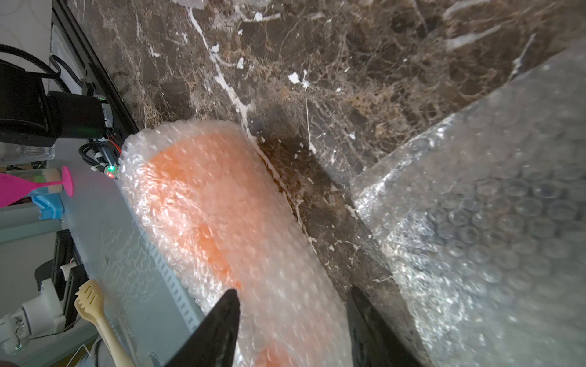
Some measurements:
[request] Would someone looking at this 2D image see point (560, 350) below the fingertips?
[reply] Yes.
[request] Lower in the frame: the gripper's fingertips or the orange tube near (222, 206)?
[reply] The gripper's fingertips are lower in the frame.
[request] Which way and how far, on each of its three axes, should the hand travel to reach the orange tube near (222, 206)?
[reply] Should be 0.046 metres left, 0.015 metres up and 0.049 metres forward.
